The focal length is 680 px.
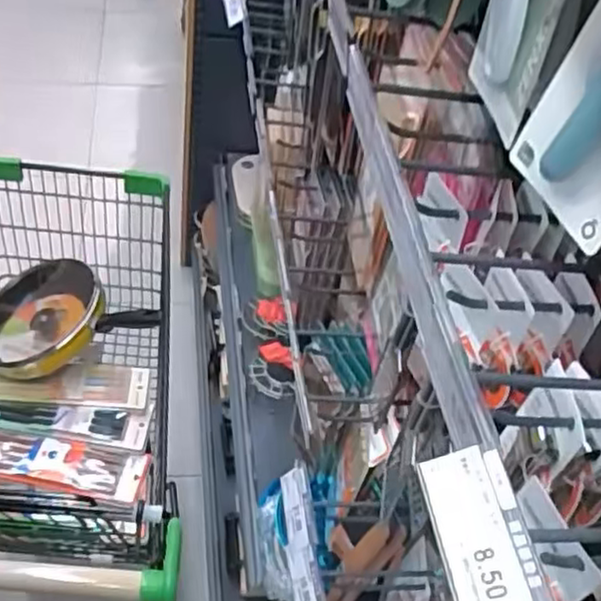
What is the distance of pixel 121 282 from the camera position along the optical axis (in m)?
1.45

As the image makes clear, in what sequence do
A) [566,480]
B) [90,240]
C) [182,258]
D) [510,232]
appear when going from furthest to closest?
[182,258] → [90,240] → [510,232] → [566,480]

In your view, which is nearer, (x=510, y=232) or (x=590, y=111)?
(x=590, y=111)

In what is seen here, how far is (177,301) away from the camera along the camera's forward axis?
7.211 ft

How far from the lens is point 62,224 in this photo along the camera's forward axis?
1357mm

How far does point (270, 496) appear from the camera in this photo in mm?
1257

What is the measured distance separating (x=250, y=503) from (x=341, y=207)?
1.846 ft

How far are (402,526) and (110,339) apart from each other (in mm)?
755

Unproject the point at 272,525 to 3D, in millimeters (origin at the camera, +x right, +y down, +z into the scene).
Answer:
(-53, 420, 1220)

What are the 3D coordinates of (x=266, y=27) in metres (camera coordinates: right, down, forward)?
(-0.086, -0.575, 1.612)

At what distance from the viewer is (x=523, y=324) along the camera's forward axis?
21.15 inches

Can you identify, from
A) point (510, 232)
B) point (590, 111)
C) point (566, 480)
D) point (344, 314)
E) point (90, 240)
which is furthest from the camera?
point (90, 240)

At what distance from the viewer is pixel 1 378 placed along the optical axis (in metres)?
1.26

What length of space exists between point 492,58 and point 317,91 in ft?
1.88

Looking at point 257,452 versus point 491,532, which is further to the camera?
point 257,452

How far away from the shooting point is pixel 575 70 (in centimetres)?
44.5

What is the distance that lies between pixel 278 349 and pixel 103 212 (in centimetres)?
45.3

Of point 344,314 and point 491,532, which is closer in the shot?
point 491,532

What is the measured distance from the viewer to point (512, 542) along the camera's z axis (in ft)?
1.06

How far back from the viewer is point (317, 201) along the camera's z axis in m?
1.24

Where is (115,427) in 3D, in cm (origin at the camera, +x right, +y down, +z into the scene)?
(-35.3, 24.2, 124.5)

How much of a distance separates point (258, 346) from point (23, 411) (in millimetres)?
522

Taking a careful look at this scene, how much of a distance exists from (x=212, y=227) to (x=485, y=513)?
1.73 m
